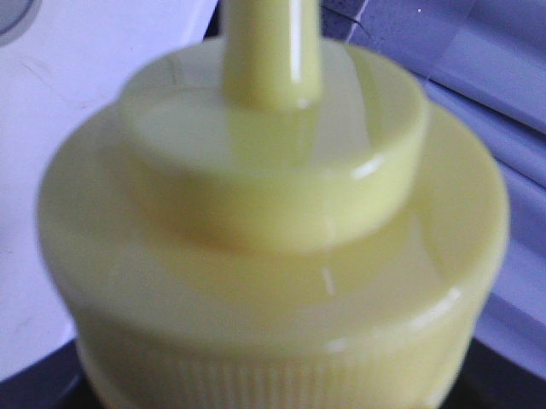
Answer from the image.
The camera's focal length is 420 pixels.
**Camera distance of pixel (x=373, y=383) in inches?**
2.3 inches.

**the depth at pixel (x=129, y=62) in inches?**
9.6 inches.

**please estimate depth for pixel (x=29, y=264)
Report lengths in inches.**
10.6 inches.

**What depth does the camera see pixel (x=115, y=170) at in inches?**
3.7 inches.

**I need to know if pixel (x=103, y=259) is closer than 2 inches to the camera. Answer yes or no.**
No.

